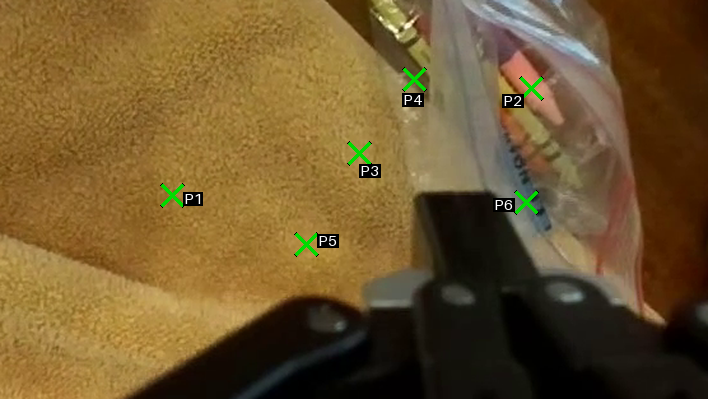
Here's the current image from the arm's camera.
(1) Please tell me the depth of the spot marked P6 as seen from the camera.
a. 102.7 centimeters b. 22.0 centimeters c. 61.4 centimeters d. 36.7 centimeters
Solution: d. 36.7 centimeters
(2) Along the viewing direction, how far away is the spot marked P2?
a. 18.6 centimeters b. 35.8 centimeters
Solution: b. 35.8 centimeters
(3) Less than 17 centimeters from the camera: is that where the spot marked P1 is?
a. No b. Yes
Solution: a. No
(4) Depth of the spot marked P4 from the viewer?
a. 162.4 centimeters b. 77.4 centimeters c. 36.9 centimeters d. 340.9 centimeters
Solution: c. 36.9 centimeters
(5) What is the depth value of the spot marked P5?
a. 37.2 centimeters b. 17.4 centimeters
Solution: a. 37.2 centimeters
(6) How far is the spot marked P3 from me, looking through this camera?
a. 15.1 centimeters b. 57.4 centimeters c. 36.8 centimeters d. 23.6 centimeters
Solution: c. 36.8 centimeters
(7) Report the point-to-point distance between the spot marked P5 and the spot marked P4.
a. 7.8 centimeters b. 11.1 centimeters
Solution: a. 7.8 centimeters
